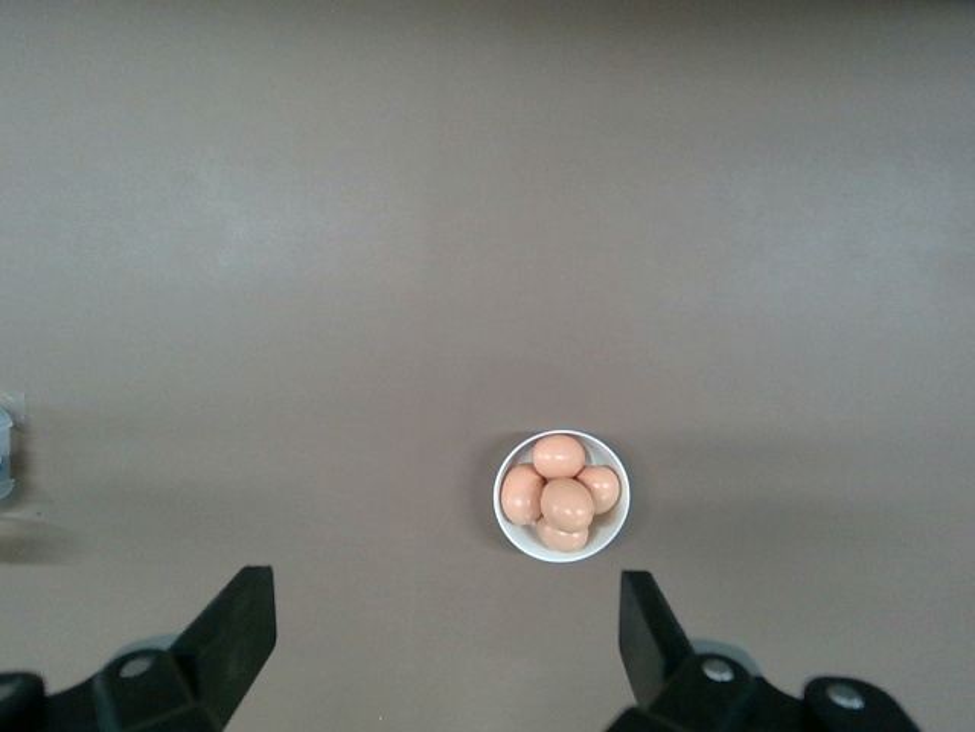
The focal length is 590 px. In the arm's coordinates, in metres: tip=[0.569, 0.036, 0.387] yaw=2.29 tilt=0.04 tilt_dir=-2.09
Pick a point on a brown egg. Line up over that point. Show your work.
Brown egg: pixel (567, 502)
Spot straight below the gripper: (480, 398)
Error right in the picture ≈ 0.074 m
Error up in the picture ≈ -0.081 m
Picture right, in the arm's axes = (cos(yaw), sin(yaw)) = (cos(2.29), sin(2.29)) = (-0.659, 0.752)
Picture up, in the arm's axes = (-sin(yaw), cos(yaw)) = (-0.752, -0.659)
Move = error right × picture right + error up × picture up = 0.074 × (-0.659, 0.752) + (-0.081) × (-0.752, -0.659) = (0.012, 0.109) m
Target = tip + move = (0.569, 0.036) + (0.012, 0.109) = (0.581, 0.145) m
Distance to move = √(0.012² + 0.109²) = 0.110 m
Lined up already (within 0.02 m)? 0.110 ≥ 0.02, so no
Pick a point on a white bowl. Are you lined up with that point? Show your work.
White bowl: pixel (607, 525)
Spot straight below the gripper: (480, 398)
Error right in the picture ≈ 0.113 m
Error up in the picture ≈ -0.112 m
Picture right, in the arm's axes = (cos(yaw), sin(yaw)) = (cos(2.29), sin(2.29)) = (-0.659, 0.752)
Picture up, in the arm's axes = (-sin(yaw), cos(yaw)) = (-0.752, -0.659)
Move = error right × picture right + error up × picture up = 0.113 × (-0.659, 0.752) + (-0.112) × (-0.752, -0.659) = (0.010, 0.159) m
Target = tip + move = (0.569, 0.036) + (0.010, 0.159) = (0.579, 0.195) m
Distance to move = √(0.010² + 0.159²) = 0.159 m
Lined up (within 0.02 m)? 0.159 ≥ 0.02, so no
